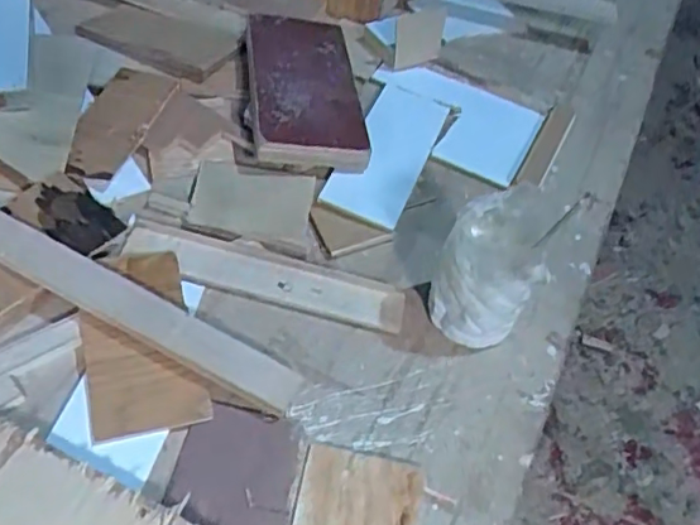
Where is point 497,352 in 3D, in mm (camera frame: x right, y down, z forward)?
(103, 63, 505)

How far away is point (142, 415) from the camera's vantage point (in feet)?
1.443

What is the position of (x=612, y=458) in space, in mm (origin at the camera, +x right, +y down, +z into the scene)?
(407, 305, 1115)

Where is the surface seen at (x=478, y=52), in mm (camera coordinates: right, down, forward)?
(129, -211, 721)

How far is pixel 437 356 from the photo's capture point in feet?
1.644

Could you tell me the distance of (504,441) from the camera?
18.15 inches

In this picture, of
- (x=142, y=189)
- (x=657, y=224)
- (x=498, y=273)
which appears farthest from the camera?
(x=657, y=224)

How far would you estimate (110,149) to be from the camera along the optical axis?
562mm

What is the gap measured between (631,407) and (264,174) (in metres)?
0.854

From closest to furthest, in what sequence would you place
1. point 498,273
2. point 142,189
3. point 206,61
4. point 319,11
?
point 498,273
point 142,189
point 206,61
point 319,11

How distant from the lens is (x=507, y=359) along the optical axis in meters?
0.502

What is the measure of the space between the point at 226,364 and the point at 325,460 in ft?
0.283

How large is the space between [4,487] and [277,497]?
5.87 inches

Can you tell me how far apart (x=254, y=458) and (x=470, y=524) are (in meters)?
0.135

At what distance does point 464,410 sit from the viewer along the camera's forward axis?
474 mm

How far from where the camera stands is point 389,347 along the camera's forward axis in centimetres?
49.7

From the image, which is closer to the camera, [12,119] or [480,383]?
[480,383]

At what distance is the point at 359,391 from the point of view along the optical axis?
18.72 inches

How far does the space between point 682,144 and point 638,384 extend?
730 millimetres

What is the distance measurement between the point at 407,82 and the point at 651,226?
0.969 m

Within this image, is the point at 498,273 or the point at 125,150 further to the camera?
the point at 125,150

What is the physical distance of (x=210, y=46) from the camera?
25.61 inches

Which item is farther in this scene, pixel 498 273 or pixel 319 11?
pixel 319 11
